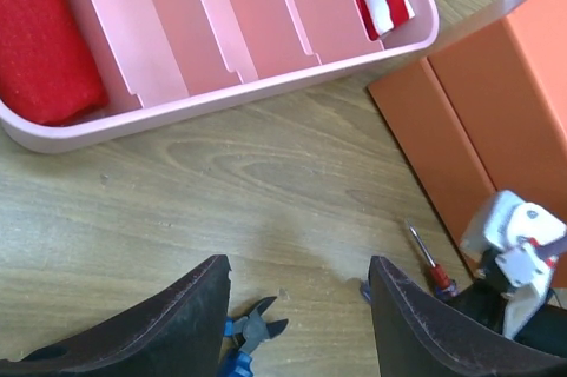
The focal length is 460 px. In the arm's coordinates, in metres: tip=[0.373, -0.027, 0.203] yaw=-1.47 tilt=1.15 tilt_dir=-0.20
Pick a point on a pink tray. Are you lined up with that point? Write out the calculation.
Pink tray: pixel (204, 17)
Going straight down, the gripper lands at: (152, 280)
Gap right in the image ≈ 0.003 m
Gap up in the image ≈ 0.152 m
Image right, in the arm's axes = (cos(yaw), sin(yaw)) = (cos(-1.47), sin(-1.47)) = (0.101, -0.995)
Image up, in the arm's axes = (-sin(yaw), cos(yaw)) = (0.995, 0.101)
Move = gap right * image right + gap up * image up = 0.003 * (0.101, -0.995) + 0.152 * (0.995, 0.101) = (0.152, 0.012) m
New position = tip + move = (0.373, -0.027) + (0.152, 0.012) = (0.525, -0.015) m
Length of the move = sqrt(0.152^2 + 0.012^2) = 0.152 m
Lined up (within 0.02 m)? 0.152 >= 0.02, so no
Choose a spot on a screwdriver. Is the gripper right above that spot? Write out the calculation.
Screwdriver: pixel (448, 284)
Going straight down, the gripper lands at: (152, 280)
Gap right in the image ≈ 0.264 m
Gap up in the image ≈ -0.001 m
Image right, in the arm's axes = (cos(yaw), sin(yaw)) = (cos(-1.47), sin(-1.47)) = (0.101, -0.995)
Image up, in the arm's axes = (-sin(yaw), cos(yaw)) = (0.995, 0.101)
Move = gap right * image right + gap up * image up = 0.264 * (0.101, -0.995) + (-0.001) * (0.995, 0.101) = (0.026, -0.263) m
New position = tip + move = (0.373, -0.027) + (0.026, -0.263) = (0.399, -0.290) m
Length of the move = sqrt(0.026^2 + (-0.263)^2) = 0.264 m
Lined up (within 0.02 m)? 0.264 >= 0.02, so no
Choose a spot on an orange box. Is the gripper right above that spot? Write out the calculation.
Orange box: pixel (529, 101)
Going straight down, the gripper lands at: (152, 280)
Gap right in the image ≈ 0.210 m
Gap up in the image ≈ 0.121 m
Image right, in the arm's axes = (cos(yaw), sin(yaw)) = (cos(-1.47), sin(-1.47)) = (0.101, -0.995)
Image up, in the arm's axes = (-sin(yaw), cos(yaw)) = (0.995, 0.101)
Move = gap right * image right + gap up * image up = 0.210 * (0.101, -0.995) + 0.121 * (0.995, 0.101) = (0.142, -0.197) m
New position = tip + move = (0.373, -0.027) + (0.142, -0.197) = (0.515, -0.224) m
Length of the move = sqrt(0.142^2 + (-0.197)^2) = 0.243 m
Lined up (within 0.02 m)? 0.243 >= 0.02, so no
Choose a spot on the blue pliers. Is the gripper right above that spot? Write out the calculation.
Blue pliers: pixel (249, 329)
Going straight down, the gripper lands at: (152, 280)
Gap right in the image ≈ 0.063 m
Gap up in the image ≈ -0.033 m
Image right, in the arm's axes = (cos(yaw), sin(yaw)) = (cos(-1.47), sin(-1.47)) = (0.101, -0.995)
Image up, in the arm's axes = (-sin(yaw), cos(yaw)) = (0.995, 0.101)
Move = gap right * image right + gap up * image up = 0.063 * (0.101, -0.995) + (-0.033) * (0.995, 0.101) = (-0.026, -0.066) m
New position = tip + move = (0.373, -0.027) + (-0.026, -0.066) = (0.347, -0.093) m
Length of the move = sqrt((-0.026)^2 + (-0.066)^2) = 0.071 m
Lined up (within 0.02 m)? 0.071 >= 0.02, so no
